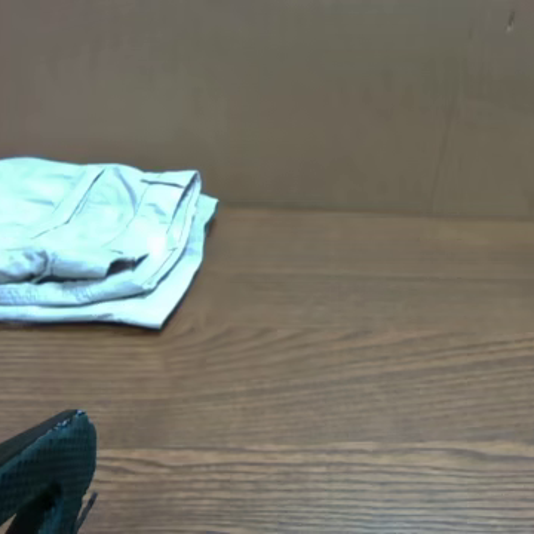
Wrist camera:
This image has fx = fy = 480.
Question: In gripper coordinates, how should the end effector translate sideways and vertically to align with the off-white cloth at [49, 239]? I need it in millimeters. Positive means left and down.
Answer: [244, 91]

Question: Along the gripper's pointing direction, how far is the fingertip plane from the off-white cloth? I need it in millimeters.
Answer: 320

